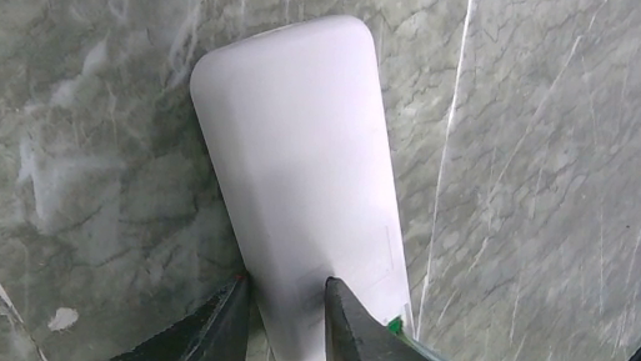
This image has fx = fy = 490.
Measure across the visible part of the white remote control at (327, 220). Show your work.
Real span ≈ 5.3 cm
Edge pixels: (240, 249), (396, 199)
Apparent span = √((396 − 240)² + (249 − 199)²) = 164 px
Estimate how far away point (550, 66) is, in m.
0.222
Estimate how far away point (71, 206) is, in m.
0.119
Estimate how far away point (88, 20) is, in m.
0.112
